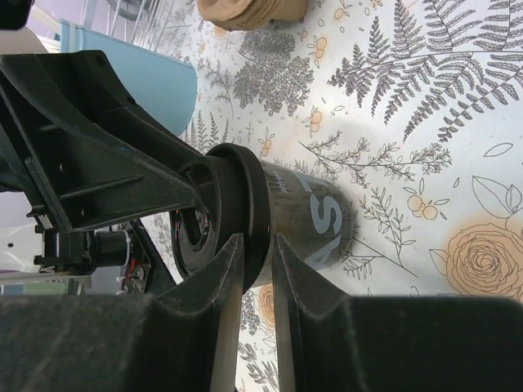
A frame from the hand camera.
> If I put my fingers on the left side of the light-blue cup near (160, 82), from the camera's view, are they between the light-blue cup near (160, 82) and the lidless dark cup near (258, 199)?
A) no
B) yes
A)
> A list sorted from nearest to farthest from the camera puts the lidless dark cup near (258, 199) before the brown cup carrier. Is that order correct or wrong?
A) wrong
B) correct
B)
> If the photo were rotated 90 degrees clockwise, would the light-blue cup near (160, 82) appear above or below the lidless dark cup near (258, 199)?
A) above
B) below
A)
